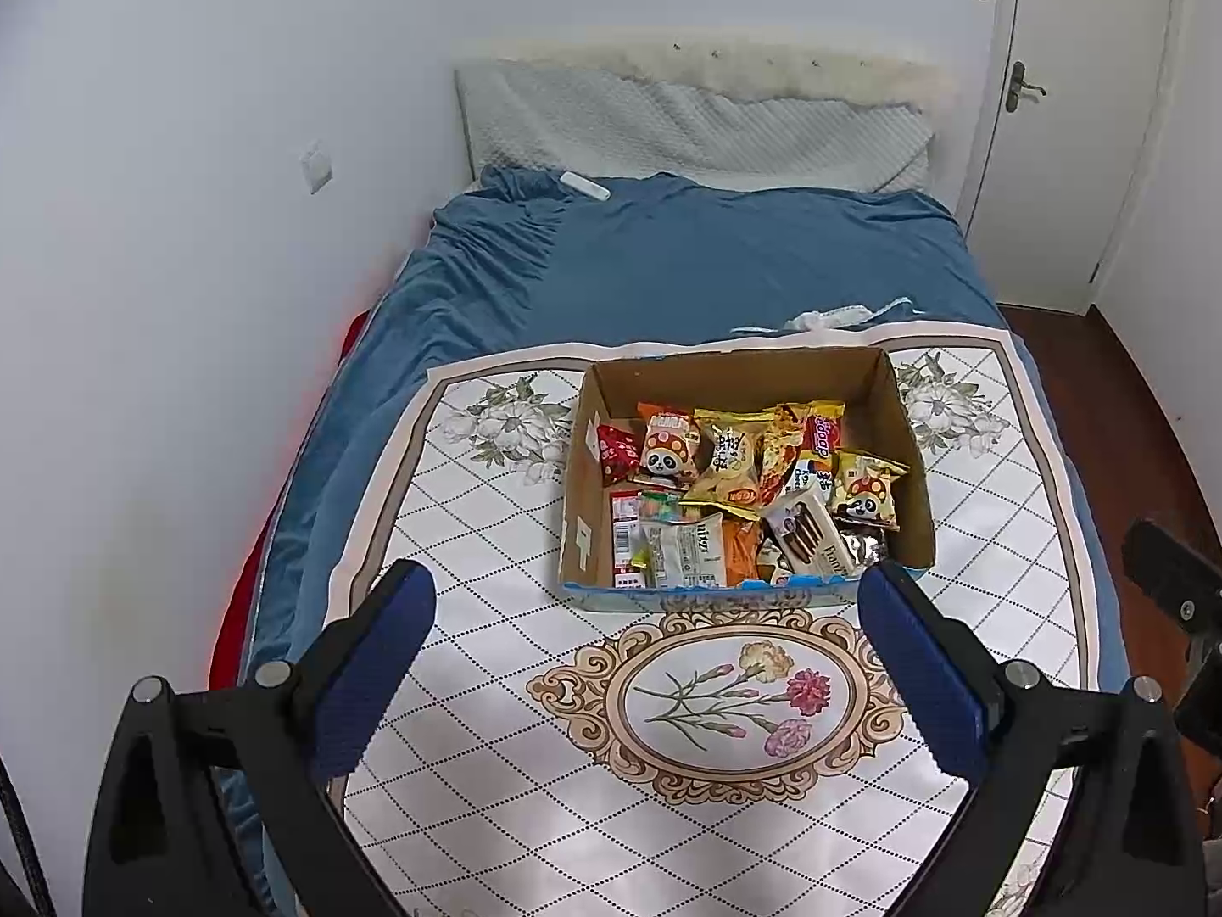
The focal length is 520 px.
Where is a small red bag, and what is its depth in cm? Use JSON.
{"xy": [617, 453], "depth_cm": 58.8}
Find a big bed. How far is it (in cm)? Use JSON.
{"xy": [726, 258], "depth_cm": 121.3}
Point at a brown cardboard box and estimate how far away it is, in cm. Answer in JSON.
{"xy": [900, 427], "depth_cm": 48.1}
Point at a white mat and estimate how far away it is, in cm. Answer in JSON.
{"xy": [488, 582], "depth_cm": 50.2}
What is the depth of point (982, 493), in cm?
48.3
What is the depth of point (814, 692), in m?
0.425
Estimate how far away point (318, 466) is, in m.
0.812
